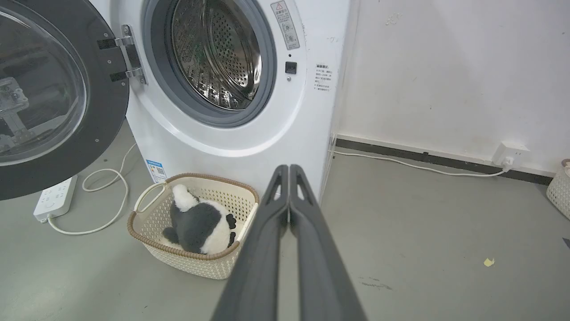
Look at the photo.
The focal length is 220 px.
true distance the socket at 509,154 to the white power strip at 53,198: 67.5 in.
true distance the spot at 230,178 to the white wall at 445,67: 33.2 in.
true distance the spot at 115,129 to the spot at 323,107: 20.6 in.
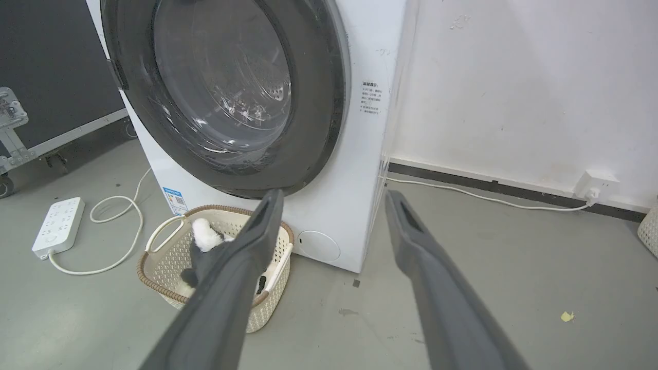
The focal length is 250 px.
true distance the spot at 355,16 to the washing machine door at 318,92: 4.2 in.
true distance the spot at 207,226 to the spot at 405,109: 29.0 in.
true distance the spot at 147,84 to the spot at 362,255: 23.2 in.
